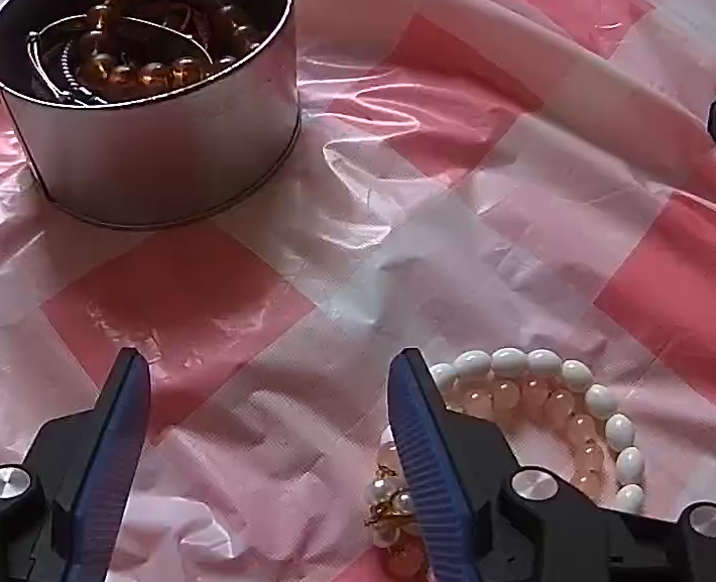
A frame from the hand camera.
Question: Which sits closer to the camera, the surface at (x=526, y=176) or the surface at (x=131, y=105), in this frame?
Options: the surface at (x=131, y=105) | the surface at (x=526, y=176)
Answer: the surface at (x=131, y=105)

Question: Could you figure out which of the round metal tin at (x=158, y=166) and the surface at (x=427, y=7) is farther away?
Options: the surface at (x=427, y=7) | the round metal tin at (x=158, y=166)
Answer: the surface at (x=427, y=7)

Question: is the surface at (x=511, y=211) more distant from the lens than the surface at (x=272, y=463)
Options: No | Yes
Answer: Yes

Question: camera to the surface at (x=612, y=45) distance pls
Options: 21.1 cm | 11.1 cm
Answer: 21.1 cm

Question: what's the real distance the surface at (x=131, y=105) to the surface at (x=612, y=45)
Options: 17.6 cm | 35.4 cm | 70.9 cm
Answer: 17.6 cm

